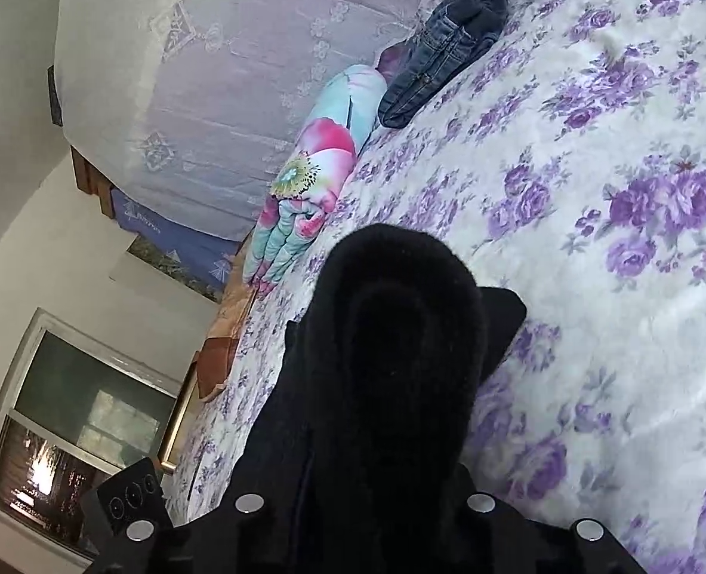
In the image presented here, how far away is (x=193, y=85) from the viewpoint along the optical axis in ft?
2.761

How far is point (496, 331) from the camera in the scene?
0.367 feet

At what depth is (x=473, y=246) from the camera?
173 mm

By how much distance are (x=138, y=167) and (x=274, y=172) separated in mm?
533

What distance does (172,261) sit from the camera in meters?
1.850

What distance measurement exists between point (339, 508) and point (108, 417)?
83.07 inches

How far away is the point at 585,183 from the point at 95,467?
2.194 metres

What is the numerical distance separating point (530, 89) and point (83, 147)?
1.572 meters

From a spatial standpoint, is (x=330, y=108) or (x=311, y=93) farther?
(x=311, y=93)

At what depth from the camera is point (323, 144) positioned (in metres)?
0.594

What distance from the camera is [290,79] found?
0.806 meters

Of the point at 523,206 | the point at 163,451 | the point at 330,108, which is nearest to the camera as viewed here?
the point at 523,206

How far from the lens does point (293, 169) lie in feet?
1.896

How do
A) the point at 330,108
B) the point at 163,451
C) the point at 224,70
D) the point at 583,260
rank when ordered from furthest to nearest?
the point at 163,451 > the point at 224,70 > the point at 330,108 > the point at 583,260

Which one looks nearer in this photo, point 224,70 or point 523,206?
point 523,206

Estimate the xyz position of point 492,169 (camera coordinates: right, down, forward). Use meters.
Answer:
(0.078, -0.070, 0.193)

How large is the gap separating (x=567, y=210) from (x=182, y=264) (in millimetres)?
1965

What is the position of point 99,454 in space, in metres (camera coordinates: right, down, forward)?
(-1.388, 0.837, 1.478)

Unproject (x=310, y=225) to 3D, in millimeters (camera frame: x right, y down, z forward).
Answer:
(-68, -100, 588)

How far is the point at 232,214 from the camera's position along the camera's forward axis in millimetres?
1281

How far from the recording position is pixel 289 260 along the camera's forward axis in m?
0.726

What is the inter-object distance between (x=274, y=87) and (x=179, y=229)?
0.991 meters

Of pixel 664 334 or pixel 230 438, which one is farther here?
pixel 230 438
